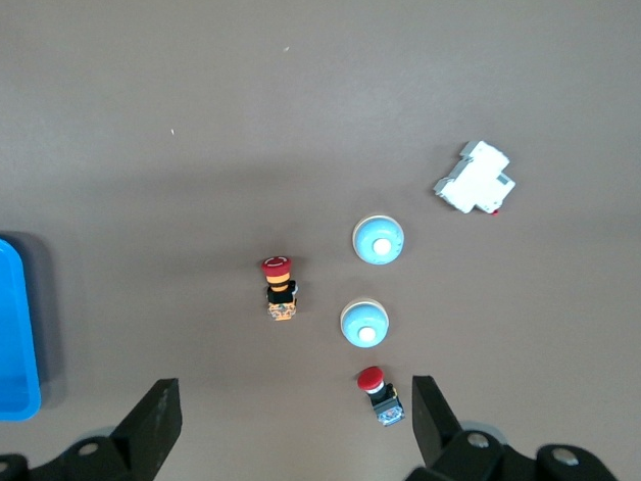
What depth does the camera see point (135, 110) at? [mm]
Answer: 472
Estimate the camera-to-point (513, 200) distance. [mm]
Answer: 496
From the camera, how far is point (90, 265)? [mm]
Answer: 519
